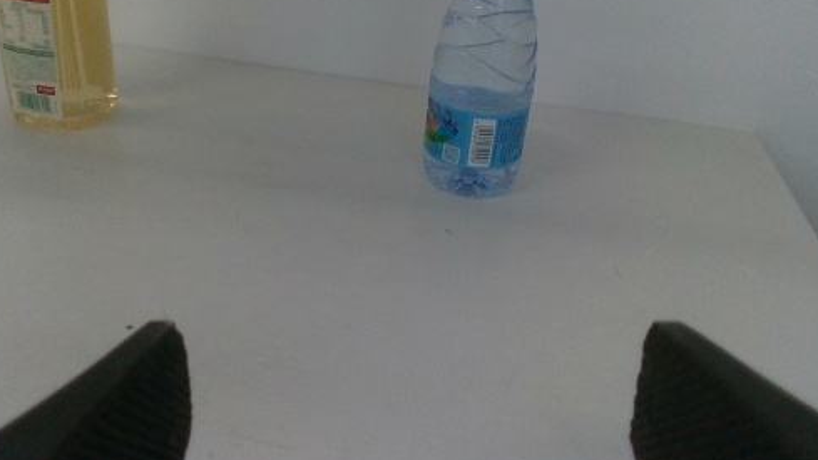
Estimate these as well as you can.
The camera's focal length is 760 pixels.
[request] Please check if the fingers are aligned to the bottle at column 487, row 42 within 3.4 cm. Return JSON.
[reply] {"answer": false}
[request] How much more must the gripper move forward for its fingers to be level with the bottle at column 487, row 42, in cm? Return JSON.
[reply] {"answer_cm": 34.5}
